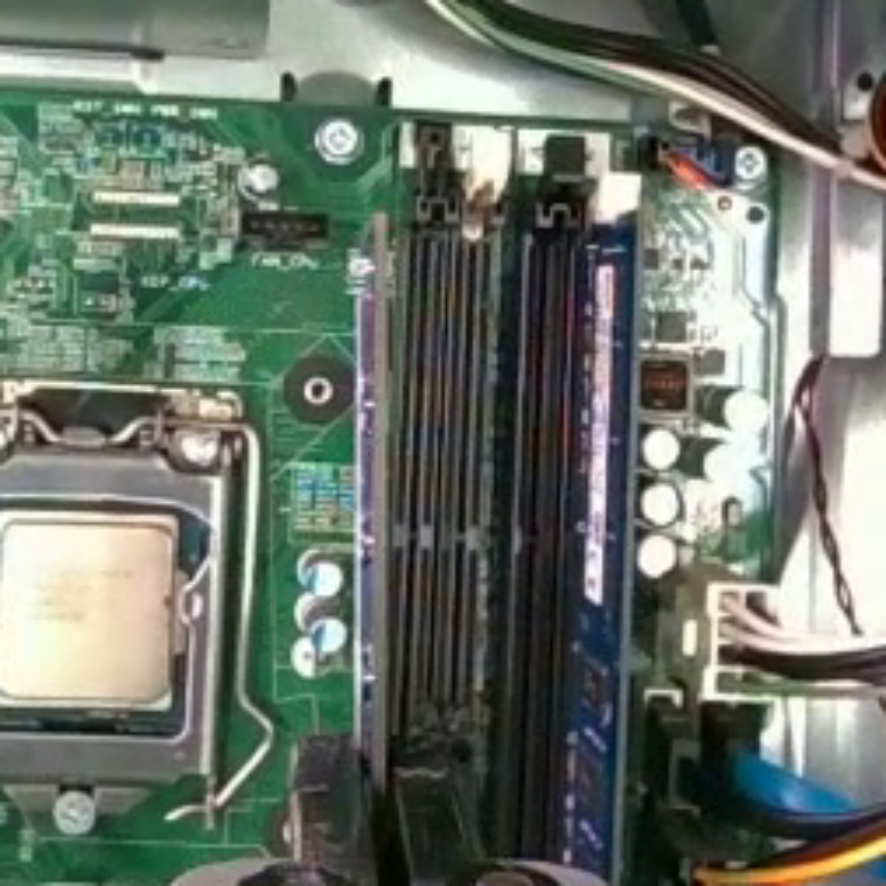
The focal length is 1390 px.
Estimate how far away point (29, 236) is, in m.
0.240
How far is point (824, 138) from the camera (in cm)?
23.4
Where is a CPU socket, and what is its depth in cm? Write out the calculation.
Pixel: (92, 495)
Opposite edges: (97, 803), (102, 386)
Size in pixels = √((102 - 97)² + (803 - 386)²) = 417 px
Physical size ≈ 7.0 cm
Distance from the camera = focal length · physical size / size in pixels = 1390 · 7.0 / 417 = 23.3 cm
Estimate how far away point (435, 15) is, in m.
0.255
